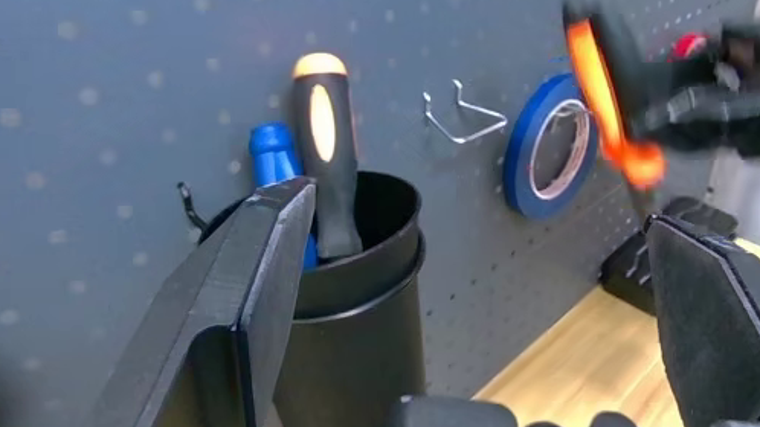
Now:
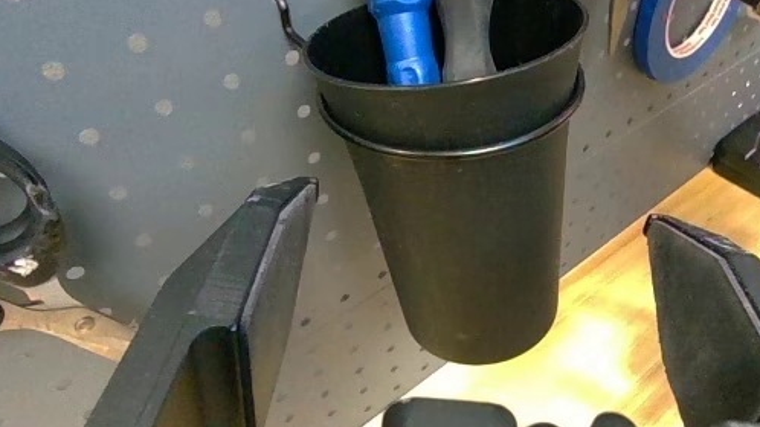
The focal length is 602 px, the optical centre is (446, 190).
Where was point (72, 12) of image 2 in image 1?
[3, 219]
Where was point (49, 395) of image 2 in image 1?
out of view
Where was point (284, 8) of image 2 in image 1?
[187, 196]
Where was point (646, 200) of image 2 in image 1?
[541, 322]
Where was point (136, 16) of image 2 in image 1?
[58, 216]
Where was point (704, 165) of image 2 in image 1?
[593, 284]
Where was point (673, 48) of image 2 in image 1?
[541, 191]
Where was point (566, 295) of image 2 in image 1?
hidden
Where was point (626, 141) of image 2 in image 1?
[511, 271]
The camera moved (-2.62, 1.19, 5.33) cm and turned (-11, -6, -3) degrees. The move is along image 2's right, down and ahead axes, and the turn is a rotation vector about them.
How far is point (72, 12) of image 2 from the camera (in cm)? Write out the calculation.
In image 1: (3, 219)
Lens distortion: small
With the camera's turn undone = (3, 219) rotated by (11, 6, 3) degrees = (91, 84)
Shift in y = 84 − 12 = 72 px
Pixels from centre = 84 − 190 = -106 px
Depth = (focal length × move down − pixels from centre × move ahead) ÷ shift = (602 × 1.19 − (-106) × 5.33) ÷ 72 = (716.38 − (-564.98)) ÷ 72 = 1281.36 ÷ 72 = 17.8 cm
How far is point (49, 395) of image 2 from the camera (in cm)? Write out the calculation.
In image 1: out of view, so can't triangulate
Depth by eye ≈ 22.5 cm
